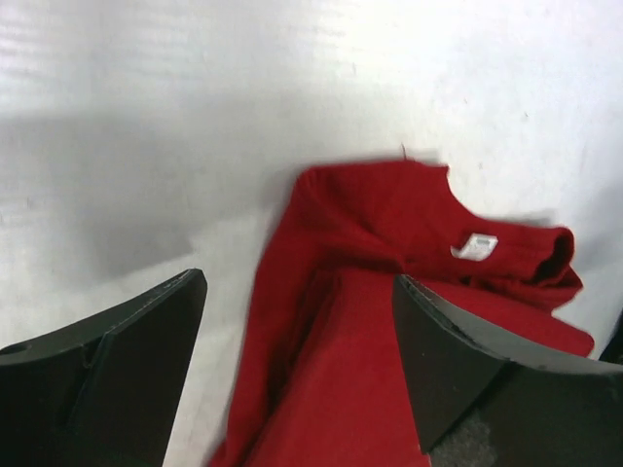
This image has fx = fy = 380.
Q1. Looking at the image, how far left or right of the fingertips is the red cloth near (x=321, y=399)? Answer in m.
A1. right 0.011 m

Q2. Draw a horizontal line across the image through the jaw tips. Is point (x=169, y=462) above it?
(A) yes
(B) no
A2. B

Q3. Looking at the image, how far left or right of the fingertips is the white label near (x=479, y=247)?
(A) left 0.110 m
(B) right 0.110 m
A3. B

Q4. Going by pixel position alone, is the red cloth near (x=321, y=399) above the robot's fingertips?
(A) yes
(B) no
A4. B

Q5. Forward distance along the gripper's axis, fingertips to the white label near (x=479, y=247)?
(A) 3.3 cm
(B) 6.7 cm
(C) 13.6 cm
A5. B

